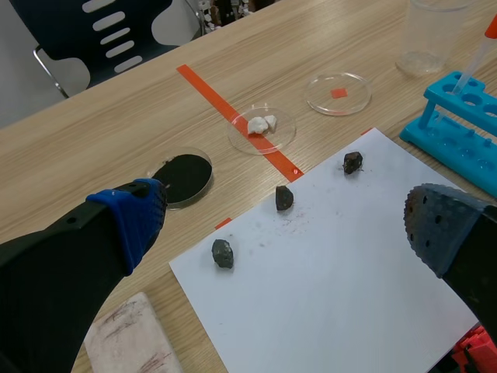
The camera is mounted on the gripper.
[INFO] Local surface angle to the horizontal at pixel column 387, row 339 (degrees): 1
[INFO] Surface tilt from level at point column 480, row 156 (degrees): 4
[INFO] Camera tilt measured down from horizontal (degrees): 53
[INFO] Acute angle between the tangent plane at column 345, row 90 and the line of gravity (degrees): 90
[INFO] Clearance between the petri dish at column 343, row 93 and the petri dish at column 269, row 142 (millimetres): 37
